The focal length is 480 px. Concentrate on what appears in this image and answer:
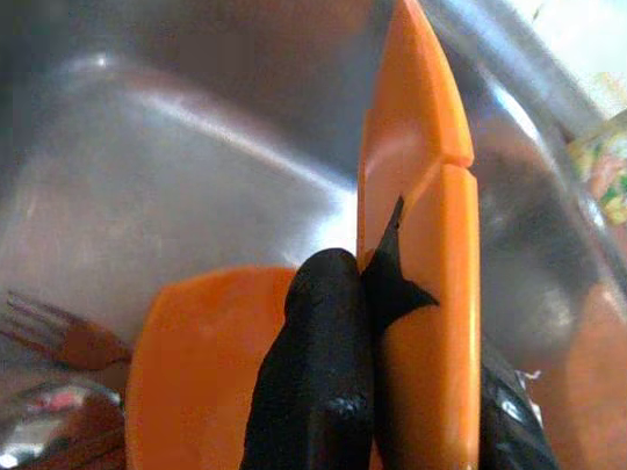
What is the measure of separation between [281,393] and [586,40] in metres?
0.45

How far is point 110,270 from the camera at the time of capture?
236mm

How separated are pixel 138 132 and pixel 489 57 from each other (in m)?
0.23

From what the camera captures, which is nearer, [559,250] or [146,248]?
[146,248]

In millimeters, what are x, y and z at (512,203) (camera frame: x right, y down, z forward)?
(148, -23, 340)

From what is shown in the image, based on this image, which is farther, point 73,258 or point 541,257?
point 541,257

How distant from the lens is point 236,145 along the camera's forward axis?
312 millimetres

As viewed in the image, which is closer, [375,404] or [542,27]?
[375,404]

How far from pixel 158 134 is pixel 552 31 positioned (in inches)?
12.82

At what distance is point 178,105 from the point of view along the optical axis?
0.28m

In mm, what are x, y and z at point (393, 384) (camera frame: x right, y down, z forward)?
(12, 22, 67)

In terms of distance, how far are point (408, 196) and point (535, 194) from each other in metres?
0.30

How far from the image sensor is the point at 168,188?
0.28 meters

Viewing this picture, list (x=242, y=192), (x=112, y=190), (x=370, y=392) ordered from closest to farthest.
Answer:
(x=370, y=392) < (x=112, y=190) < (x=242, y=192)

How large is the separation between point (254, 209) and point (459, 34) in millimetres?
173

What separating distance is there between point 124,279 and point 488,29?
295 mm

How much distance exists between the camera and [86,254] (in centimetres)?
23.0

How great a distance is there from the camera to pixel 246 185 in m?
0.31

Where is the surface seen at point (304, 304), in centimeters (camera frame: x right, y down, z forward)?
(-0.1, 1.1, 7.3)

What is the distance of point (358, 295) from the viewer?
76mm

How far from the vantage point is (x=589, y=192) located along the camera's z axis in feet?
1.11

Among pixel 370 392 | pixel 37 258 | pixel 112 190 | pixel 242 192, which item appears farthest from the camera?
pixel 242 192

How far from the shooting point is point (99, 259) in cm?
23.4
